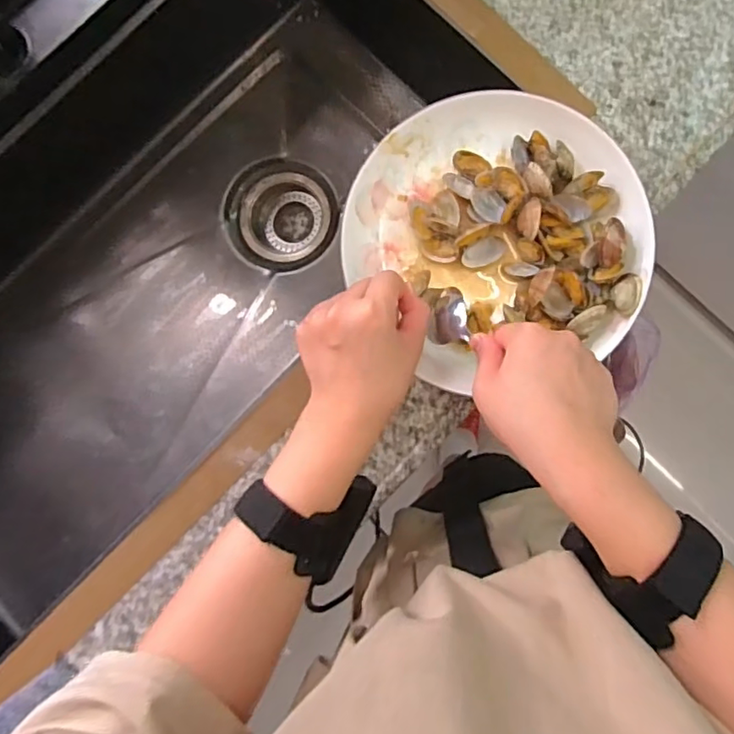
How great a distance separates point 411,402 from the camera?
451mm

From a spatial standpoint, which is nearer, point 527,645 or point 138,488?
point 527,645

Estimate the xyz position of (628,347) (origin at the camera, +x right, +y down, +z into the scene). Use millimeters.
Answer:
(448, -35, 915)

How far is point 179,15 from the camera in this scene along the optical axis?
0.580m

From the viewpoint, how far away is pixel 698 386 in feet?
3.939

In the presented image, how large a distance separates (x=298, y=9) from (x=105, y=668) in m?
0.627

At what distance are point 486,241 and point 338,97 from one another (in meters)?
0.345

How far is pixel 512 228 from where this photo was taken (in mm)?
409

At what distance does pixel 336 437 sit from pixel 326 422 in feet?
0.046

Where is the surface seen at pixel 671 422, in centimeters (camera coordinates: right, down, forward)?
(73.7, 13.1, 130.4)

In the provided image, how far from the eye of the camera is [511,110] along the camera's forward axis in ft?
1.317

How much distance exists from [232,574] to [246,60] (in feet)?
1.848

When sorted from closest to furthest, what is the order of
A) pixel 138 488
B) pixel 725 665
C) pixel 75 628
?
pixel 725 665 → pixel 75 628 → pixel 138 488

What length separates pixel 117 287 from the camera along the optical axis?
28.35 inches

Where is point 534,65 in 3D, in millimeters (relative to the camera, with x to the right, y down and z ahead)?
(138, -248, 422)

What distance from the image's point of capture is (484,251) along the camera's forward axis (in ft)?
1.386

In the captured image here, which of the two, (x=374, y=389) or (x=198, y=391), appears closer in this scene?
(x=374, y=389)

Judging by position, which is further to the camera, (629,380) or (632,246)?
(629,380)

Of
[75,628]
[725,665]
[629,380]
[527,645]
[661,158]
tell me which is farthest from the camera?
[629,380]

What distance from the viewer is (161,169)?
0.687 metres

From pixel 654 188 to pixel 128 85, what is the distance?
0.547m

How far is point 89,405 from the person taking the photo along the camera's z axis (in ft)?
2.426

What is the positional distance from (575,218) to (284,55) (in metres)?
0.433
